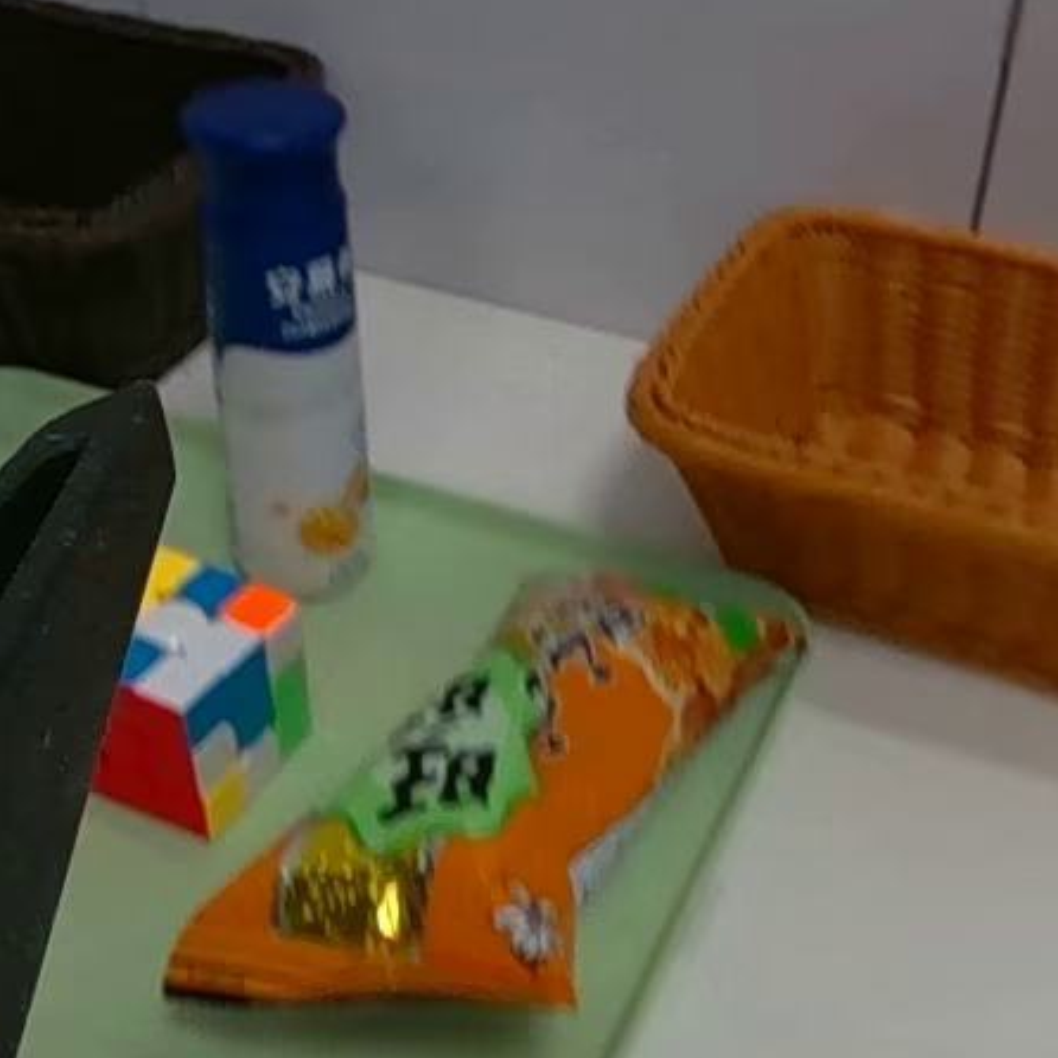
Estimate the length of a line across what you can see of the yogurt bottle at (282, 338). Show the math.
Real size ≈ 4.4 cm
Edges: (212, 343), (354, 334)
Apparent size = sqrt((354 - 212)^2 + (343 - 334)^2) = 142 px
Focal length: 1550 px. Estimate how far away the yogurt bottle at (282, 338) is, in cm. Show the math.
Depth = focal length * real size / apparent size = 1550 * 4.4 / 142 = 48.0 cm
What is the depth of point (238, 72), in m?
0.700
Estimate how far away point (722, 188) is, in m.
0.655
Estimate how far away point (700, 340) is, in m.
0.550
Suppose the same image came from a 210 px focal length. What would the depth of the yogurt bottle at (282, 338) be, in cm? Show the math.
Depth = focal length * real size / apparent size = 210 * 4.4 / 142 = 6.5 cm
